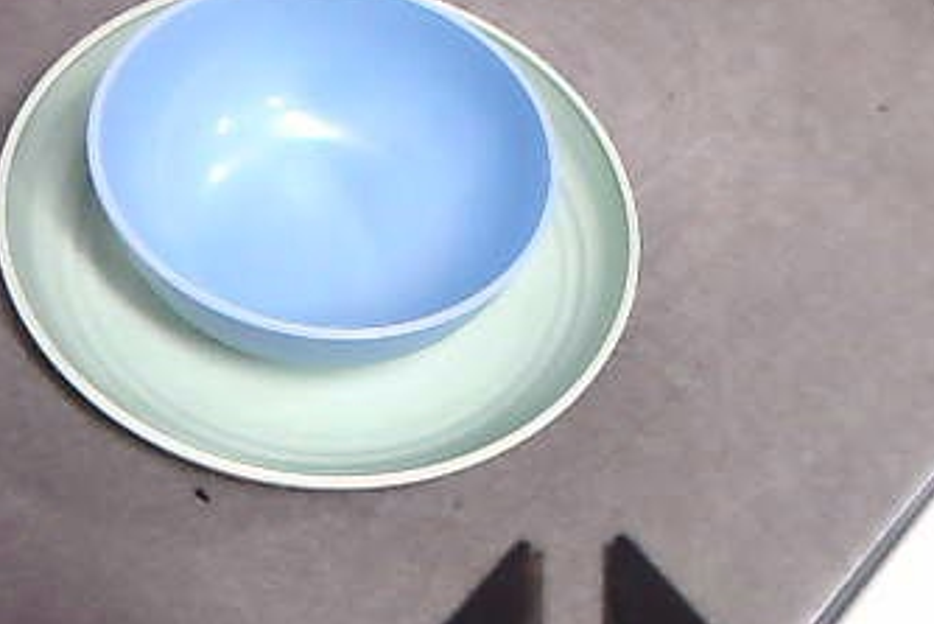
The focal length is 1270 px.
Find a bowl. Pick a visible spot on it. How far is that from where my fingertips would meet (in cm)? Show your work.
Where the fingertips would meet: pixel (585, 577), depth ≈ 12.3 cm
Bowl: pixel (320, 160), depth ≈ 44.2 cm
Forward = object depth - fingertip depth = 44.2 - 12.3 = 31.9 cm
Right of the fingertips ≈ -9.0 cm
Down from the fingertips ≈ -6.9 cm
Total distance = √(forward² + right² + down²) = √(31.9² + (-9.0)² + (-6.9)²) = 33.9 cm
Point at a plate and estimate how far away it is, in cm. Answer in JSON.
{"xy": [555, 334], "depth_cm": 41.7}
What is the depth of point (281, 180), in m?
0.438
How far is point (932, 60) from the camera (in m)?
0.554
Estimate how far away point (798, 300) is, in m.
0.461
